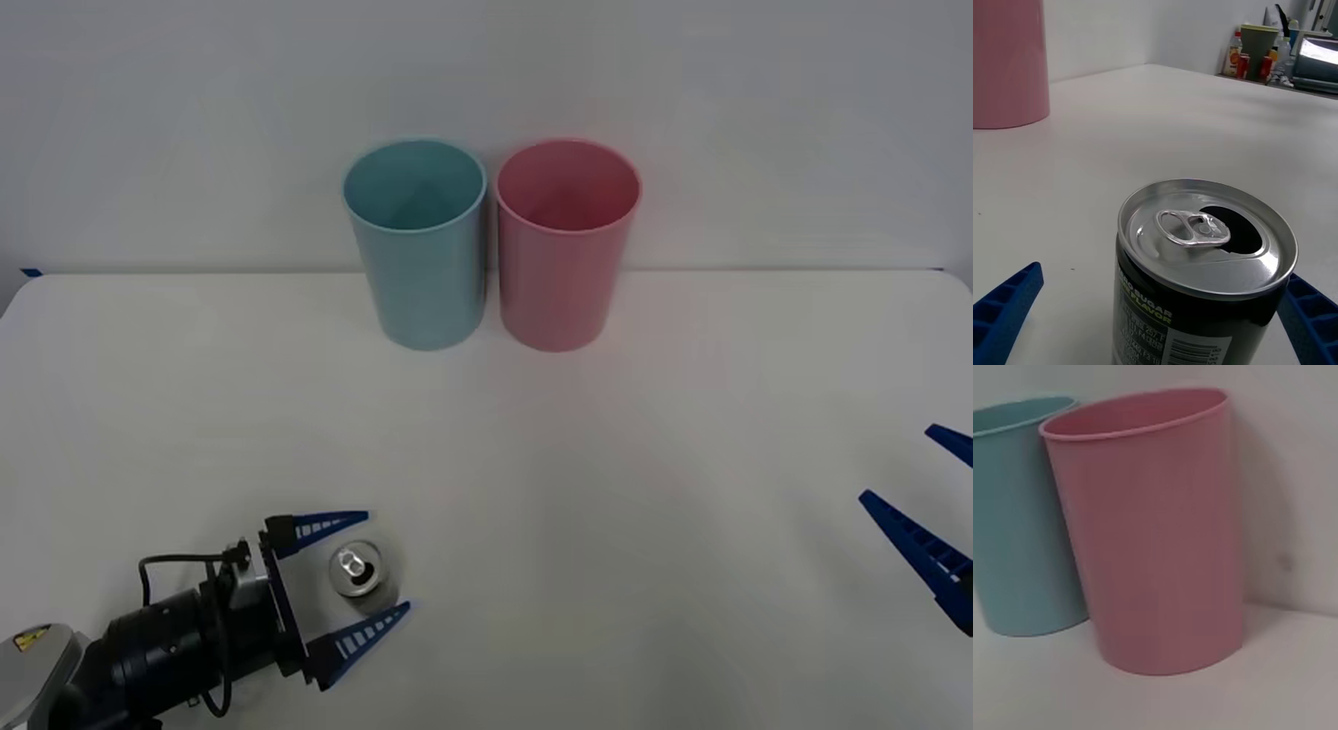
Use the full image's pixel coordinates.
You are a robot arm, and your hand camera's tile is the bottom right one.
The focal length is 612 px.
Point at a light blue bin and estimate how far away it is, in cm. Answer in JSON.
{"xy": [1009, 514], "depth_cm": 58.5}
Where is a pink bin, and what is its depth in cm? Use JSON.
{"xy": [1153, 529], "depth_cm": 47.9}
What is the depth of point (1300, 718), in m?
0.458
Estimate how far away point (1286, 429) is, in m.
0.531
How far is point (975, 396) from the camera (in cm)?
74.5
